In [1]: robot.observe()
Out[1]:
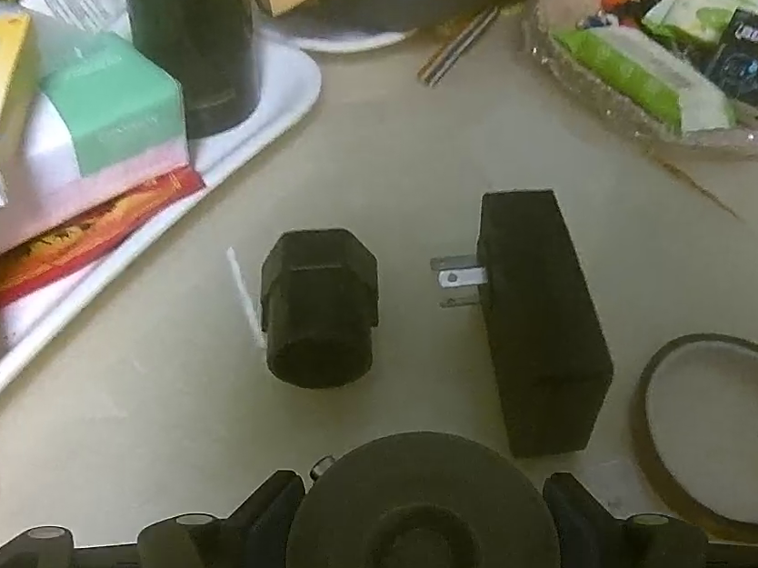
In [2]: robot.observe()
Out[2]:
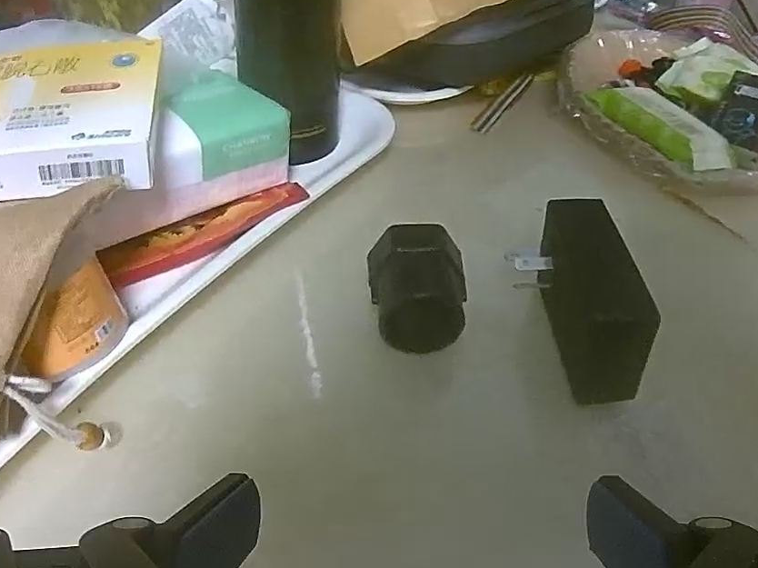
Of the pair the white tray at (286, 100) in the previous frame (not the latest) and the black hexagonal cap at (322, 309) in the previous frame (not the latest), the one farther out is the white tray.
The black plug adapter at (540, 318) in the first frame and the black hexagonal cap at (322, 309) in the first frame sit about 0.075 metres from each other.
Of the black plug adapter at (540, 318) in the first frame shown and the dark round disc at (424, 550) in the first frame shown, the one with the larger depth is the black plug adapter.
